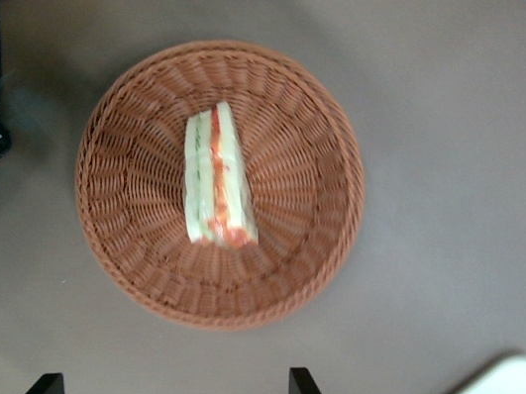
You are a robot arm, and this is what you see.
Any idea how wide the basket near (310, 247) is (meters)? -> 0.293m
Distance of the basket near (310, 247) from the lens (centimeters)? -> 42.7cm
